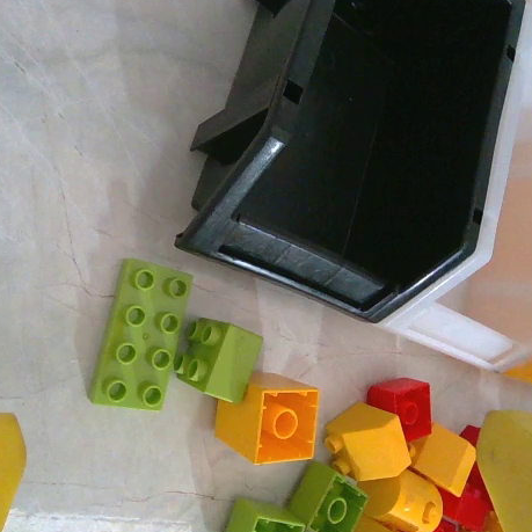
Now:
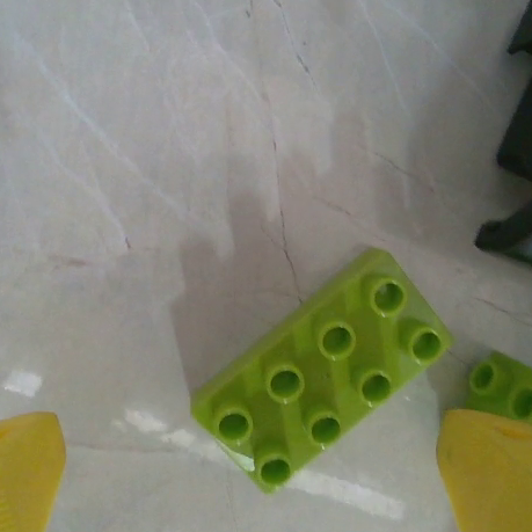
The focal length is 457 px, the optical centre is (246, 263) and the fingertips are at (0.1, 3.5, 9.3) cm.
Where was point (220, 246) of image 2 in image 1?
[31, 257]
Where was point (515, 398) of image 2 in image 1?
[203, 333]
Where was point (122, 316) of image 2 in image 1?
out of view
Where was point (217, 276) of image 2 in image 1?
[29, 276]
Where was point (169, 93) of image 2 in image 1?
out of view
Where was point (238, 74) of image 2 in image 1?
[38, 155]
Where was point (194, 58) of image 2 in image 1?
[9, 144]
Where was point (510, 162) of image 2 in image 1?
[195, 205]
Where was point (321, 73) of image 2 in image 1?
[90, 157]
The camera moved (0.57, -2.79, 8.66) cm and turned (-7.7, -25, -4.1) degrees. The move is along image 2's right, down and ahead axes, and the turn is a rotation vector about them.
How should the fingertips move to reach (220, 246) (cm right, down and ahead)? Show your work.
In image 1: (31, 257)
Lens distortion: small
With the camera's turn undone = (31, 257) rotated by (7.7, 25, 4.1) degrees = (246, 190)
Parallax in y = 190 - 246 = -56 px
Pixels from centre = 190 - 263 = -73 px
Depth = (focal length · move down - pixels from centre · move ahead) / parallax = (457 · (-2.79) - (-73) · 8.66) / (-56) = (-1275.03 - (-632.18)) / (-56) = -642.85 / (-56) = 11.5 cm
Right of the camera = (x - centre x) · depth / focal length = (220 - 246) · 11.5 / 457 = -0.7 cm
Down from the camera = (y - centre y) · depth / focal length = (246 - 263) · 11.5 / 457 = -0.4 cm
From the fingertips = (right, down, depth) - fingertips = (-0.7, -0.4, 11.5) - (0.1, 3.5, 9.3) = (-0.8, -3.9, 2.2) cm
Between the fingers? no
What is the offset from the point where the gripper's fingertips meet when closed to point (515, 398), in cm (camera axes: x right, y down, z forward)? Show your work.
In image 1: (203, 333)
Lens distortion: small
With the camera's turn undone = (203, 333) rotated by (7.7, 25, 4.1) degrees = (405, 276)
Parallax in y = 276 - 398 = -122 px
Pixels from centre = 276 - 263 = 13 px
Depth = (focal length · move down - pixels from centre · move ahead) / parallax = (457 · (-2.79) - 13 · 8.66) / (-122) = (-1275.03 - 112.58) / (-122) = -1387.61 / (-122) = 11.4 cm
Right of the camera = (x - centre x) · depth / focal length = (515 - 246) · 11.4 / 457 = 6.7 cm
Down from the camera = (y - centre y) · depth / focal length = (398 - 263) · 11.4 / 457 = 3.4 cm
From the fingertips = (right, down, depth) - fingertips = (6.7, 3.4, 11.4) - (0.1, 3.5, 9.3) = (6.6, -0.1, 2.1) cm
Between the fingers? no
